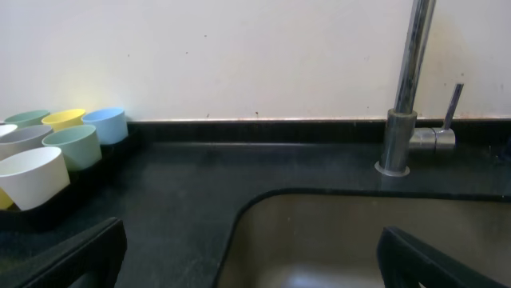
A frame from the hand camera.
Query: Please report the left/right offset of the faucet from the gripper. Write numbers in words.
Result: right by twenty-one centimetres
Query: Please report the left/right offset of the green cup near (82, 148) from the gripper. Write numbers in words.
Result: left by twenty-seven centimetres
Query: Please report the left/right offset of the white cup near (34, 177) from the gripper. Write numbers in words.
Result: left by twenty-eight centimetres
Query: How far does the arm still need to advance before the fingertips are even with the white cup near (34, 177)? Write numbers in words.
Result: nineteen centimetres
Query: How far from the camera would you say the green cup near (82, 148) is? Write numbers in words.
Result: forty centimetres
